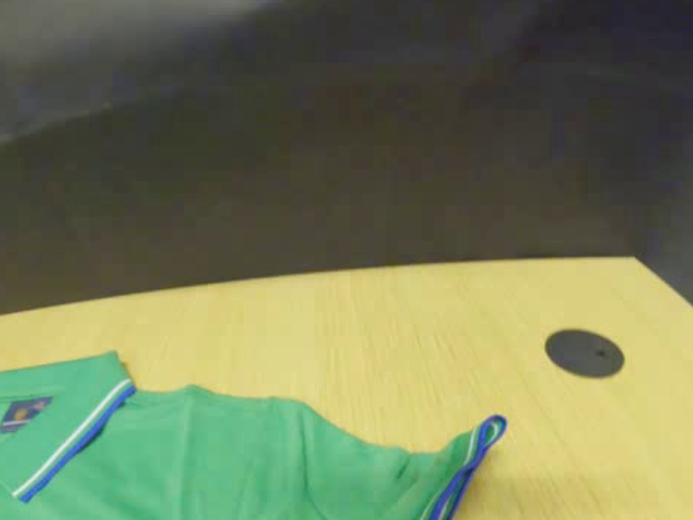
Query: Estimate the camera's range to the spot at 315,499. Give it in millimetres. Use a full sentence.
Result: The distance between the lens and the spot at 315,499 is 185 mm.
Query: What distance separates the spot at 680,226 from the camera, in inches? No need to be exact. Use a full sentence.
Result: Looking through the camera, the spot at 680,226 is about 14 in away.
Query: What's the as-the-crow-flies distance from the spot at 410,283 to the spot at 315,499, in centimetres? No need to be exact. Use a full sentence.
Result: The spot at 315,499 lies at a distance from the spot at 410,283 of about 22 cm.
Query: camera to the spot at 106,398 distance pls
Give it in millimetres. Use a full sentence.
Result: Relative to the camera, the spot at 106,398 sits at a depth of 254 mm.
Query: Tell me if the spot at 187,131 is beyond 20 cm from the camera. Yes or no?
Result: Yes
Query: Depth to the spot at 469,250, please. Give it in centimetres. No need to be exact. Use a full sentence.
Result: The spot at 469,250 appears at a camera distance of 39 cm.
